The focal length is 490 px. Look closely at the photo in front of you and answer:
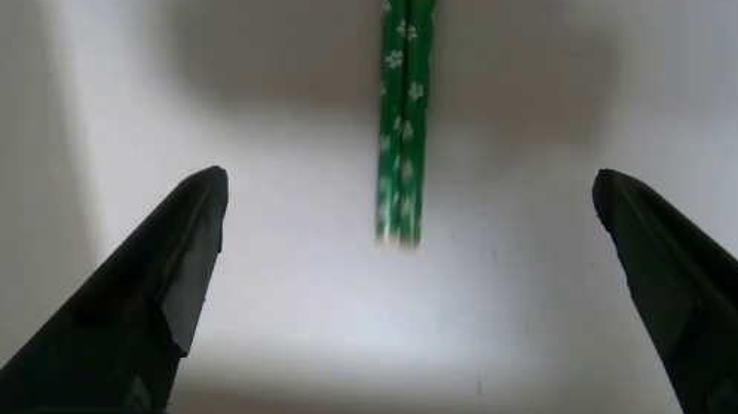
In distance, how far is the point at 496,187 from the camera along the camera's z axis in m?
0.153

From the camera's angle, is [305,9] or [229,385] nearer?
[305,9]

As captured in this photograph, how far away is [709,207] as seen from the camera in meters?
0.148

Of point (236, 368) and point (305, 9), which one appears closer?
point (305, 9)

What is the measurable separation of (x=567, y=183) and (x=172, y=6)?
12.9cm

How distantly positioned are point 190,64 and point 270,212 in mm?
53

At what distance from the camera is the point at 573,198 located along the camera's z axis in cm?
15.2

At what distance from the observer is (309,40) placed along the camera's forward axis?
0.458 feet

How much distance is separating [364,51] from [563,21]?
55mm

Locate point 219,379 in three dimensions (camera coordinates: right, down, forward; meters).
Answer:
(-0.061, 0.070, 0.202)

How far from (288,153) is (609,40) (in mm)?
99

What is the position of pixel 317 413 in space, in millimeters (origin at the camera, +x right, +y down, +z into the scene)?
(-21, 85, 203)

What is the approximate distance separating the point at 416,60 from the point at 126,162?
101 mm

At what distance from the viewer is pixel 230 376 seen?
200 mm

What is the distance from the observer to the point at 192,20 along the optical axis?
0.140 metres

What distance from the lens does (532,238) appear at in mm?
160

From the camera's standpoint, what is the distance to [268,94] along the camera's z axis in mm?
148

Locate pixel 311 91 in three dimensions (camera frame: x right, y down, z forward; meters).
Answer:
(-0.017, -0.035, 0.146)

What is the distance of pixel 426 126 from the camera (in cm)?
14.7

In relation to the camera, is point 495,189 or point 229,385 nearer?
point 495,189

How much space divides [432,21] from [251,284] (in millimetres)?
111
